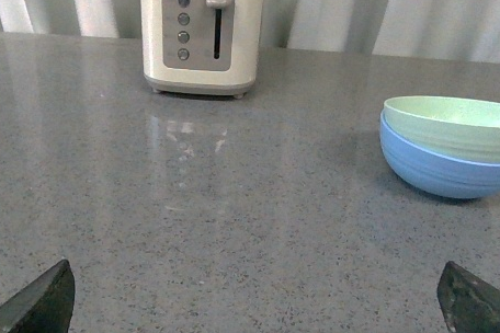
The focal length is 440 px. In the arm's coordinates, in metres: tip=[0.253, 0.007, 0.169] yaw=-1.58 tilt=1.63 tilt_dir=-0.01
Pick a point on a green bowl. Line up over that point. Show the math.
Green bowl: at (461, 128)
Spot straight below the gripper: below the picture
Gap right in the picture ≈ 0.187 m
Gap up in the picture ≈ 0.240 m
Picture right, in the arm's axes = (cos(yaw), sin(yaw)) = (cos(-1.58), sin(-1.58)) = (-0.009, -1.000)
Picture up, in the arm's axes = (-sin(yaw), cos(yaw)) = (1.000, -0.009)
Move = gap right × picture right + gap up × picture up = 0.187 × (-0.009, -1.000) + 0.240 × (1.000, -0.009) = (0.238, -0.189) m
Target = tip + move = (0.253, 0.007) + (0.238, -0.189) = (0.491, -0.182) m
Distance to move = √(0.238² + (-0.189)²) = 0.304 m
Lined up before moving (within 0.02 m)? 0.304 ≥ 0.02, so no
